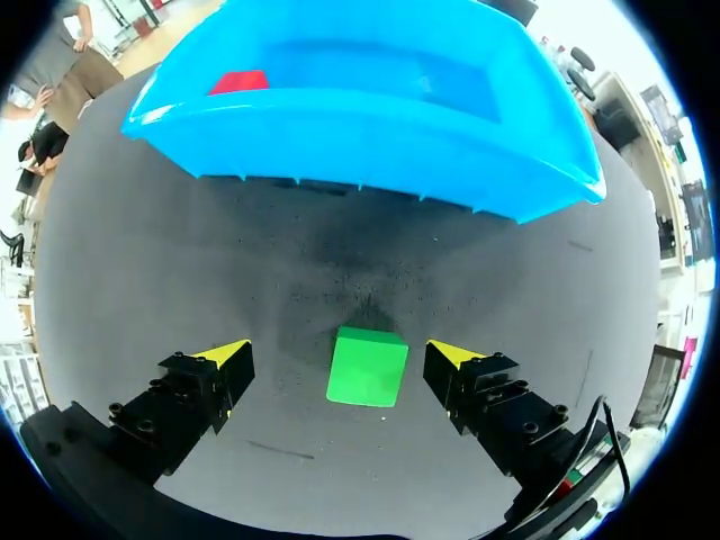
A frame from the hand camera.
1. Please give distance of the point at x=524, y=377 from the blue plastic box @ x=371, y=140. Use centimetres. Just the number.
17.0
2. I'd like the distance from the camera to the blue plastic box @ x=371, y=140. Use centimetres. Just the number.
7.6
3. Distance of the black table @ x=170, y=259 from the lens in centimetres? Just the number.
12.2
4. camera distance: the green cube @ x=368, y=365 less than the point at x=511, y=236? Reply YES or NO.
YES
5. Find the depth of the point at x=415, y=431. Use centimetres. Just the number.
11.1
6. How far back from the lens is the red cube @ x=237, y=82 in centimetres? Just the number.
10.0
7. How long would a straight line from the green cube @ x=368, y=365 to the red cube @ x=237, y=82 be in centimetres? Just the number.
16.5
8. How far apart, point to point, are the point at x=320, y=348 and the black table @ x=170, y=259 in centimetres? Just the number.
10.9
